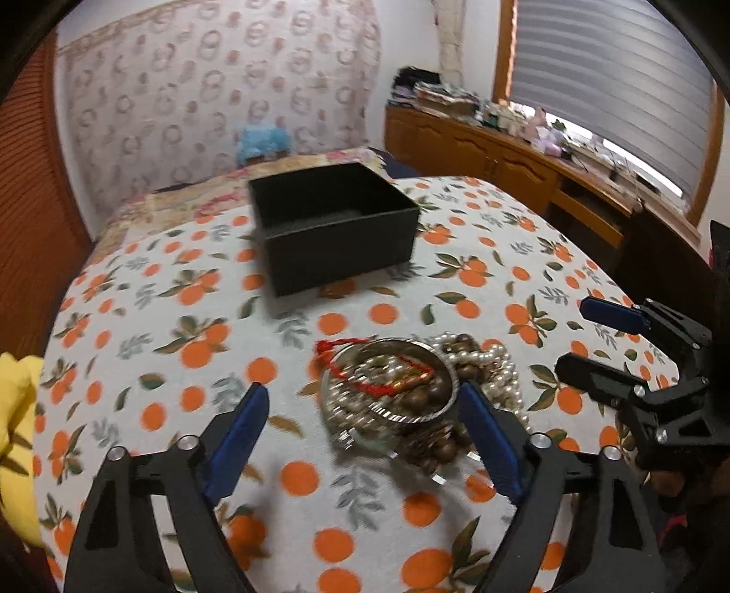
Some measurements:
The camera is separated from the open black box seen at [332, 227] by 7.6 inches.
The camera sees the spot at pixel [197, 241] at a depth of 10.7 inches.
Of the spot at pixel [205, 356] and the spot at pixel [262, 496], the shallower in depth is the spot at pixel [262, 496].
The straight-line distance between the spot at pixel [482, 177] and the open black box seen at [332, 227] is 59.3 inches.
